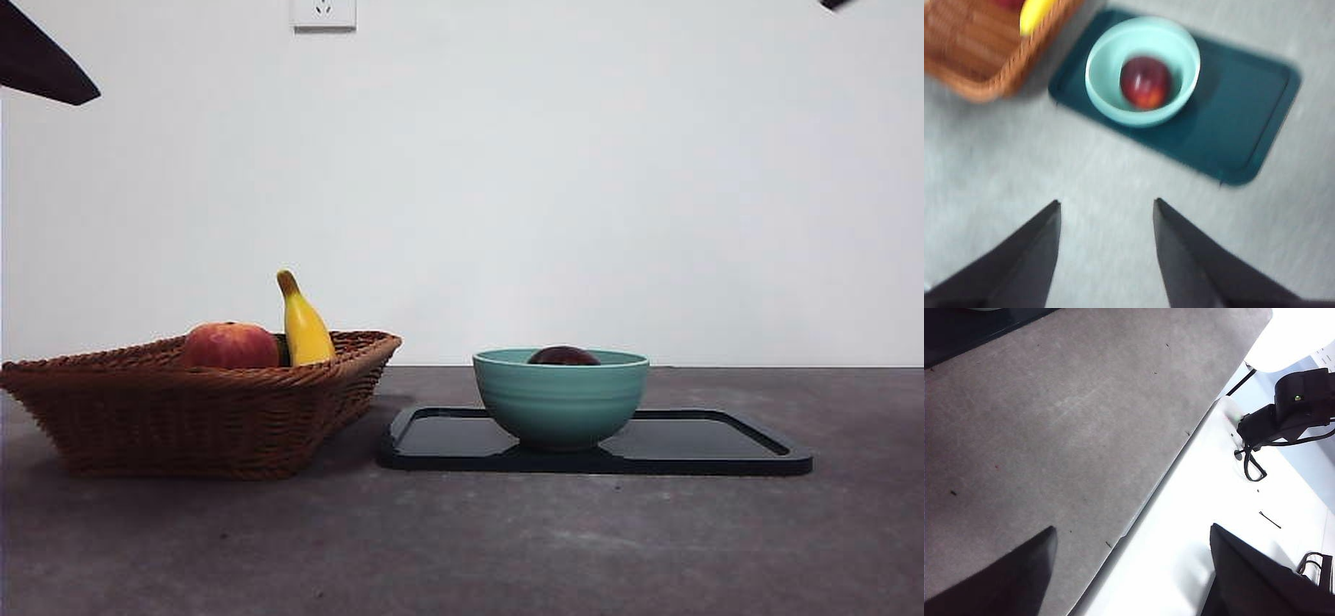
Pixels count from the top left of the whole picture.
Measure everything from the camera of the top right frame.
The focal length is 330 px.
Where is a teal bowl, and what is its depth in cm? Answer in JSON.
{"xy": [1104, 94], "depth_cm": 37.9}
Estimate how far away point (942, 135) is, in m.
0.440
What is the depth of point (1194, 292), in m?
0.081
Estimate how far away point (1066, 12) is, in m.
0.448
